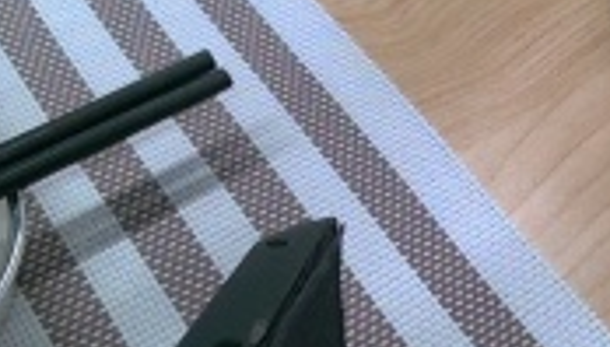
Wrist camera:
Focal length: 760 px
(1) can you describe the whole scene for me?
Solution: a woven mat with pale and brownish stripes lies on a light wooden surface, which shows at the upper right. a pair of dark sticks comes in from the left above a bit of a curved, shiny rim at the edge, and they cast a soft shadow on the mat. a black gripper part pokes up from the bottom.
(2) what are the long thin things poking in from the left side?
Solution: two dark sticks, like chopsticks
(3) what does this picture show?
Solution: it's a close-up of a table setting seen from a robot's wrist or hand-held gripper camera, with a dark gripper tip reaching in from the bottom.
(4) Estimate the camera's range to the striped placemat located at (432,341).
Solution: 15.4 centimetres
